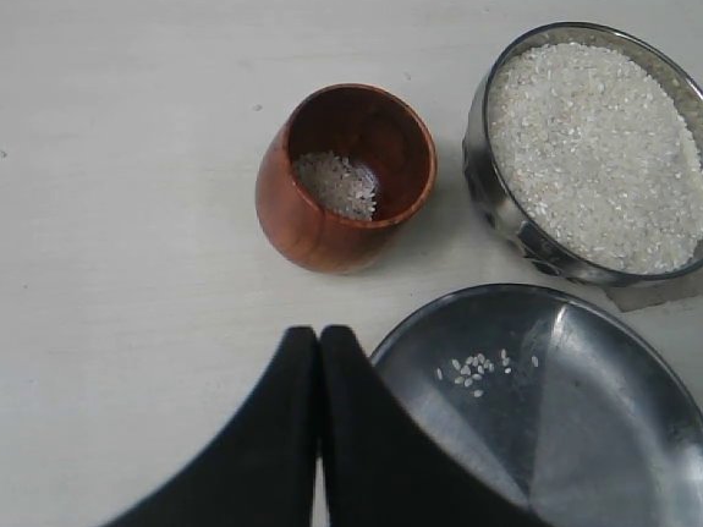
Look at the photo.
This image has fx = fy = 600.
How far left/right must the TCP travel to sit in line with the small shiny steel bowl seen at (493, 197)?
right by 83 millimetres
Still short of the small shiny steel bowl seen at (493, 197) after the jaws advance 110 millimetres straight ahead? Write 1 for yes and 0 for no.
1
If I wanted my jaws lined up with the white uncooked rice seen at (597, 153), how far would I slide sideways?
right by 139 millimetres
fingertips to the white uncooked rice seen at (597, 153), forward component along the gripper's axis only?
approx. 190 millimetres
